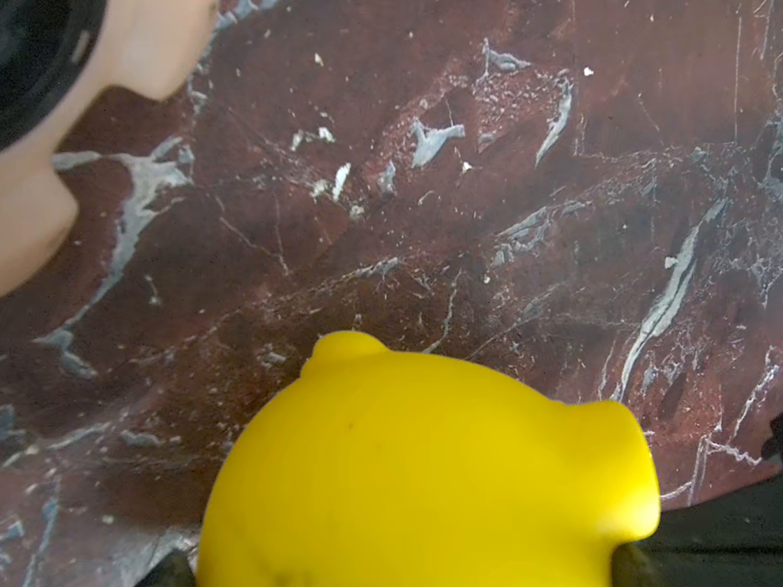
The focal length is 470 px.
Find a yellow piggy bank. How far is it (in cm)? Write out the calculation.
Pixel: (426, 504)
Opposite edges: (205, 518), (608, 570)
Size in the image = sqrt((608 - 205)**2 + (570 - 518)**2) = 406 px
Physical size ~ 7.8 cm
Distance = focal length * physical size / size in the image = 470 * 7.8 / 406 = 9.0 cm
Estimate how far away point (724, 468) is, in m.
0.28
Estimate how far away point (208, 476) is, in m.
0.15
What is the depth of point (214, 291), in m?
0.14
